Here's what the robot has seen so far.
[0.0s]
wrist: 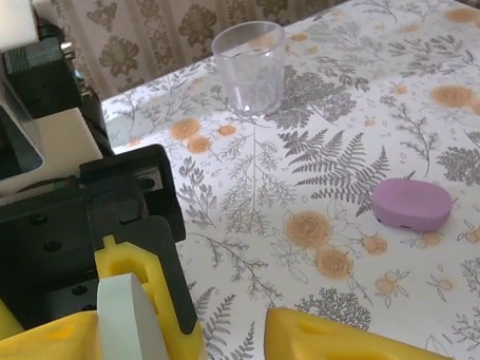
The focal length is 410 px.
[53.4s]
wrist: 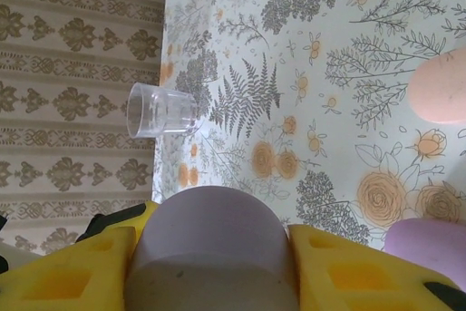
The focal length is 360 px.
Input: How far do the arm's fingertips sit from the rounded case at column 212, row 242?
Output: 2.1 cm
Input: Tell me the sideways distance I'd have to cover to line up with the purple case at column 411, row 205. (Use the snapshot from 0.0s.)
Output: right 19.2 cm
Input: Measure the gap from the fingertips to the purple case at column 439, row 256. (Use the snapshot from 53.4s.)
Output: 17.1 cm
